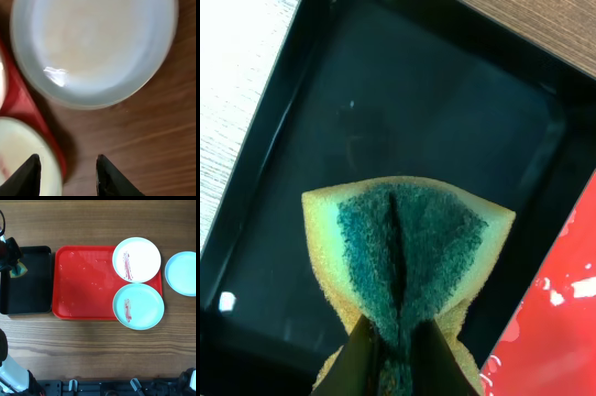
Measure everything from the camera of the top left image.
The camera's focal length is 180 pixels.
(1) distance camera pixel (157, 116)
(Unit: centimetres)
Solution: 22.0 centimetres
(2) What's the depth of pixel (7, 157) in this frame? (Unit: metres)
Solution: 0.291 metres
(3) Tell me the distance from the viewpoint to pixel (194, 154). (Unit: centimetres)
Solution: 22.4 centimetres
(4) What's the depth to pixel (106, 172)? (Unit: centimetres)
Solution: 7.3 centimetres
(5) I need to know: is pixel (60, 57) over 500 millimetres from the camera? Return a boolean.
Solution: False
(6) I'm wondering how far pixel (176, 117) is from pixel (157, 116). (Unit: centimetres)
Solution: 1.9 centimetres
